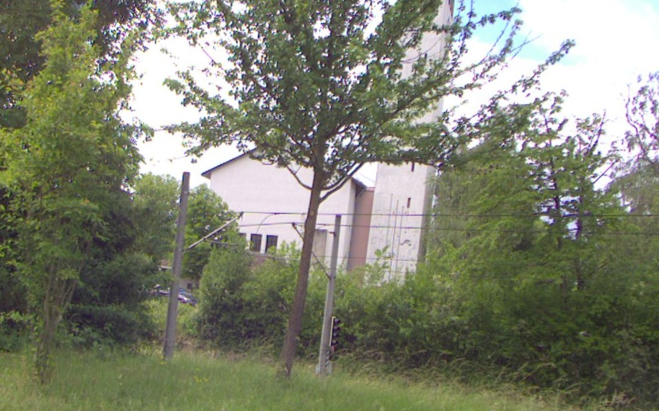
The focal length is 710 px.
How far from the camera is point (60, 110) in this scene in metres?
7.01

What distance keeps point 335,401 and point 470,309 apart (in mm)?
22205

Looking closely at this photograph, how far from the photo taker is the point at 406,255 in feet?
220

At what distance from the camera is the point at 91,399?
7.11 meters

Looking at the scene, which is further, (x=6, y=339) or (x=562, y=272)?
(x=562, y=272)

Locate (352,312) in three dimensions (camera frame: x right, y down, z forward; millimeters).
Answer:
(1053, 4825, 33682)

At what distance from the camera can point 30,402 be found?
21.9 ft

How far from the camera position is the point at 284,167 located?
11.1 m

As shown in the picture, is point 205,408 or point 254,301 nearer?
point 205,408

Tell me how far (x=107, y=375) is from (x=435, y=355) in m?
23.4

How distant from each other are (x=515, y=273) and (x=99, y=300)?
18.9 metres

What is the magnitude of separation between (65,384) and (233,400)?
199cm

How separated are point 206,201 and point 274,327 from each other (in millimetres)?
25431

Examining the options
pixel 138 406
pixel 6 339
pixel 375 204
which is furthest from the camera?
pixel 375 204

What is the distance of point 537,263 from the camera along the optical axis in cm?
2770

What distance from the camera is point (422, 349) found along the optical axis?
103 feet

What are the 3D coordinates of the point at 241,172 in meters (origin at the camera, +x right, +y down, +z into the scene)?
(-8.69, -3.10, 69.88)

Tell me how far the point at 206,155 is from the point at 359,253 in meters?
58.5

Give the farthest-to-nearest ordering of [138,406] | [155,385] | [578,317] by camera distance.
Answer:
[578,317]
[155,385]
[138,406]

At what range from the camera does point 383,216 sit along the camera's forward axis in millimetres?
68051

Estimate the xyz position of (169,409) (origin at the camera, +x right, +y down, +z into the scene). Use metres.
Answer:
(-1.60, 1.97, 6.88)

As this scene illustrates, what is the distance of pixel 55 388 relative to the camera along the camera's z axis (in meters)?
7.56

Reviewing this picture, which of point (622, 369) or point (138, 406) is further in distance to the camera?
point (622, 369)
